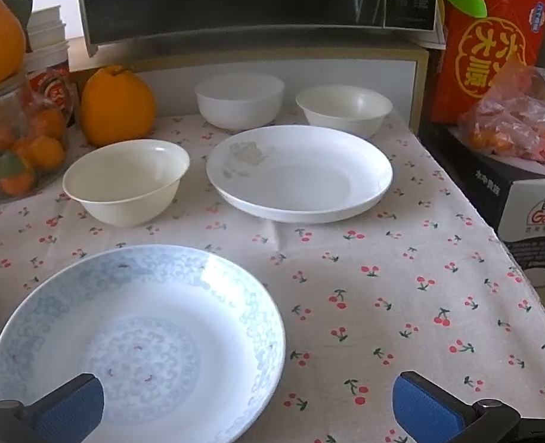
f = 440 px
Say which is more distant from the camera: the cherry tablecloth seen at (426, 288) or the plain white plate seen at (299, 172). The plain white plate is further away.
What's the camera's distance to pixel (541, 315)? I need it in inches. I'd say 11.9 in.
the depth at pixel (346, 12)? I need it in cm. Maybe 53.5 cm.
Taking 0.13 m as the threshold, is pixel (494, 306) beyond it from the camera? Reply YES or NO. YES
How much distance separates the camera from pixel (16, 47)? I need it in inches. About 14.7 in from the camera.
